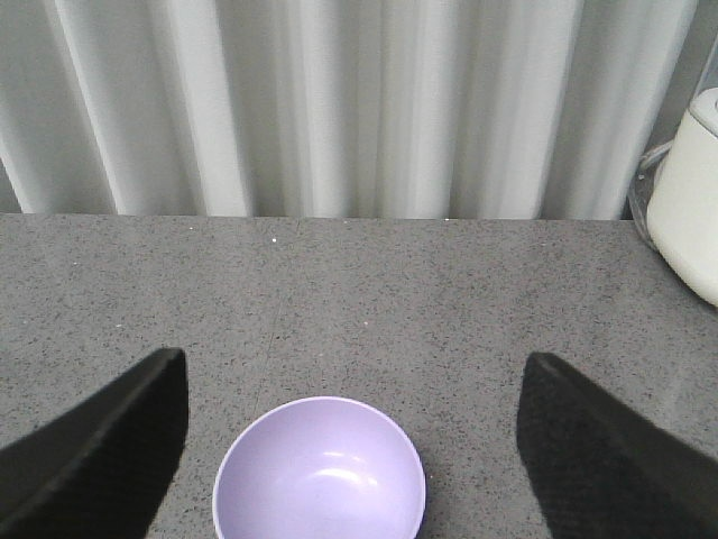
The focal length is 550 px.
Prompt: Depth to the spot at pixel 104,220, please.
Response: 72.3 cm.

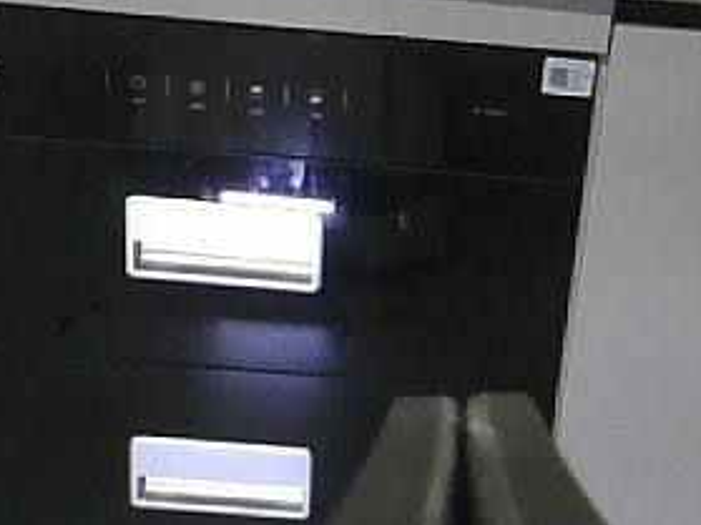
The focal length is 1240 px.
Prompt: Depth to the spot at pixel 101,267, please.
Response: 110.6 cm.

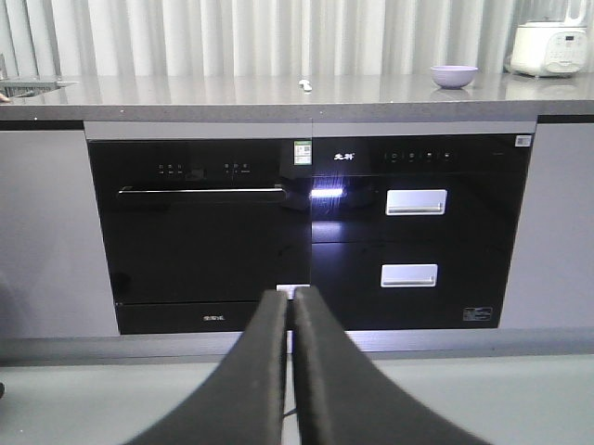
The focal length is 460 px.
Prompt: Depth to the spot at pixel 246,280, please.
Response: 136.9 cm.

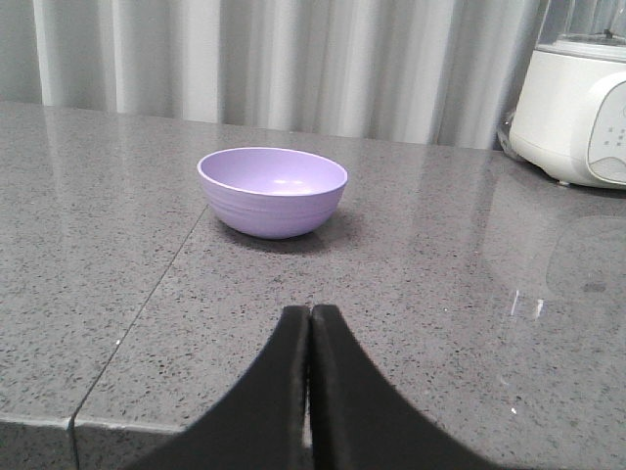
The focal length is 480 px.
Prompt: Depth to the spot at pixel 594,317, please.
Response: 36.7 cm.

